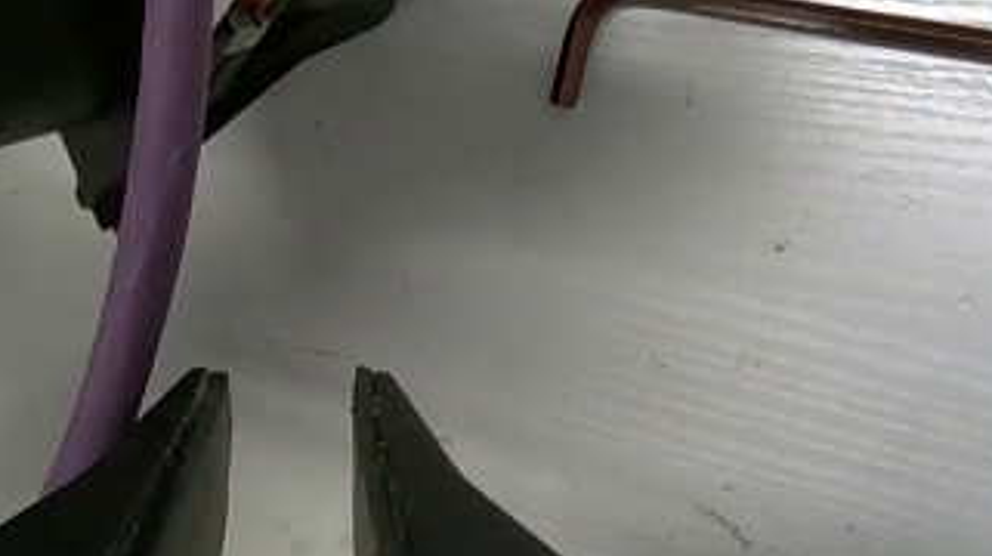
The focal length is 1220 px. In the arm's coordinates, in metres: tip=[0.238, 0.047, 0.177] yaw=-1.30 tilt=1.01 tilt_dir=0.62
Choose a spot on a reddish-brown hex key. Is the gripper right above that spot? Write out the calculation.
Reddish-brown hex key: pixel (981, 44)
Where the gripper would land: (642, 350)
Gap right in the picture: about 0.075 m
Gap up in the picture: about 0.067 m
Picture right, in the arm's axes = (cos(yaw), sin(yaw)) = (cos(-1.30), sin(-1.30)) = (0.267, -0.964)
Picture up, in the arm's axes = (-sin(yaw), cos(yaw)) = (0.964, 0.267)
Move = gap right * picture right + gap up * picture up = 0.075 * (0.267, -0.964) + 0.067 * (0.964, 0.267) = (0.085, -0.054) m
Target = tip + move = (0.238, 0.047) + (0.085, -0.054) = (0.323, -0.007) m
Length of the move = sqrt(0.085^2 + (-0.054)^2) = 0.101 m
Lined up (within 0.02 m)? 0.101 >= 0.02, so no
